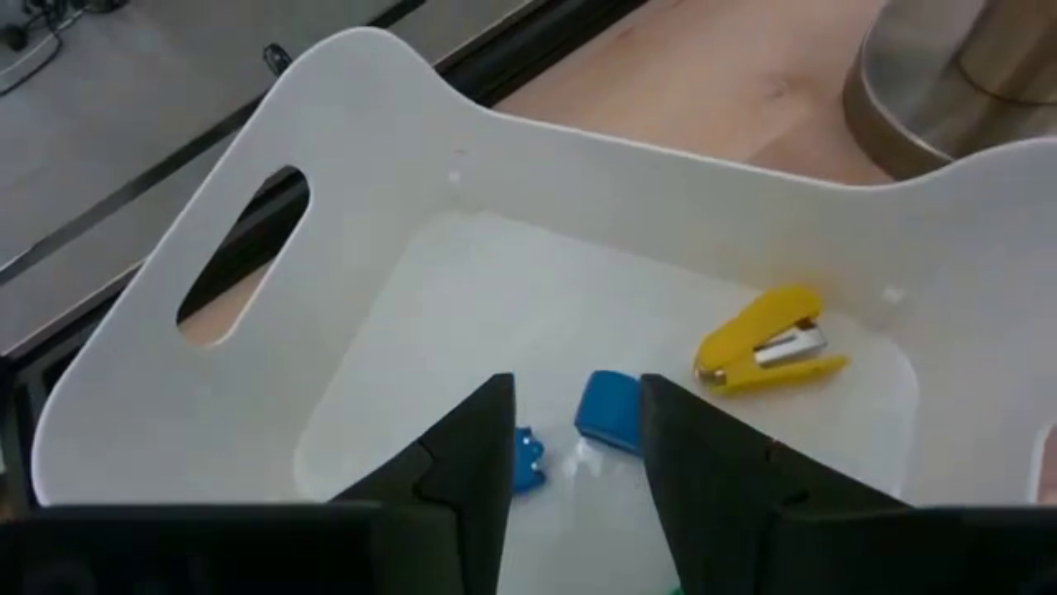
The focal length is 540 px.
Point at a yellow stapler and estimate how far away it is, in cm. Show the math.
Position in the image: (753, 356)
Edges: (695, 366), (816, 326)
Apparent size = √((816 − 695)² + (366 − 326)²) = 127 px
Actual size ≈ 3.8 cm
Distance from the camera = focal length × actual size ÷ apparent size = 540 × 3.8 ÷ 127 = 16.2 cm
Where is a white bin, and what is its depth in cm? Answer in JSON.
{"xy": [540, 250], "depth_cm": 19.7}
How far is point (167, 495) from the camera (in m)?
0.134
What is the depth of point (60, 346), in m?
0.204
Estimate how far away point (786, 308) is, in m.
0.155
